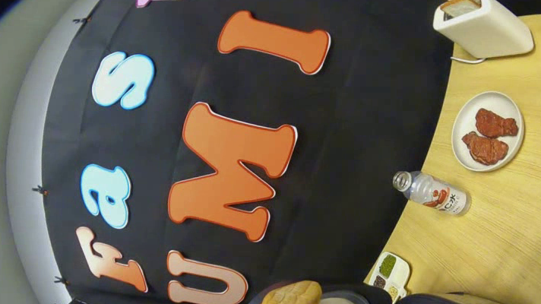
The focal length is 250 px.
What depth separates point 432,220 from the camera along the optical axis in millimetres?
517

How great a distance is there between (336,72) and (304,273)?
72.1 centimetres

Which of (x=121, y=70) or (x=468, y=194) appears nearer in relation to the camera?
(x=468, y=194)

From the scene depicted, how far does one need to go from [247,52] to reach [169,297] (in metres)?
1.02

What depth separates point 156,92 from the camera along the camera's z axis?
635 millimetres

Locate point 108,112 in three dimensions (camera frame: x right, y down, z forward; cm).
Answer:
(-51.2, -17.1, 64.4)

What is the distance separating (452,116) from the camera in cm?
55.5

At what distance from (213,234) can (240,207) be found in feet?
0.45

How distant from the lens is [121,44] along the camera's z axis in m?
0.61

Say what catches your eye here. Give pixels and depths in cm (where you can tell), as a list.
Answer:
- white toaster [482,26]
- small seasoning dish [390,273]: 57.9 cm
- table [539,221]

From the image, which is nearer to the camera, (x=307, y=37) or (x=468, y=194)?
(x=468, y=194)

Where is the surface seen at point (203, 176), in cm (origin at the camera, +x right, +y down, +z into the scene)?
(-18.9, 7.4, 66.2)

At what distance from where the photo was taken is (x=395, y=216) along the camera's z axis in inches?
26.80

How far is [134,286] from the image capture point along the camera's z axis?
74.0 centimetres

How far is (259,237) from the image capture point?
0.69m

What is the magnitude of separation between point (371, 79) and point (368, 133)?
18.0 cm

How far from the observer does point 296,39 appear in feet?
2.02
